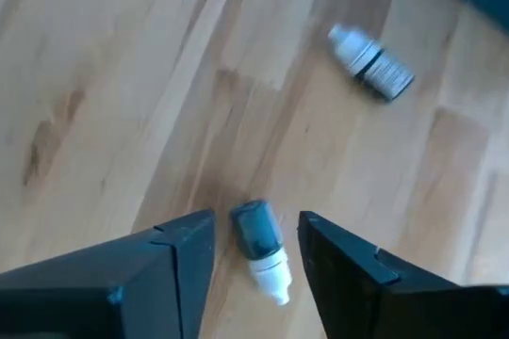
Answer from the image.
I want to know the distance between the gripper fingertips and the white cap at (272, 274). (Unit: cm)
4.3 centimeters
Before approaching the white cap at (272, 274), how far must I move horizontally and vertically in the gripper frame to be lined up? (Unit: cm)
right: 0.8 centimeters and down: 3.8 centimeters
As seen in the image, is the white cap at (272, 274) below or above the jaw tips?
below
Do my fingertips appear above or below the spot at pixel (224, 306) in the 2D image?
above
